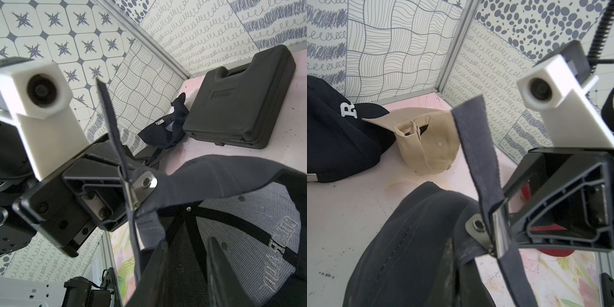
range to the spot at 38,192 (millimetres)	139
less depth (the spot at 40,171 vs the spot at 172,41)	spot at 40,171
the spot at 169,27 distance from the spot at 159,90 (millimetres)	243
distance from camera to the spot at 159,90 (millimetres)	777
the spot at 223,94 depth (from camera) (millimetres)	374
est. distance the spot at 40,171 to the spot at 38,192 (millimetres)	26
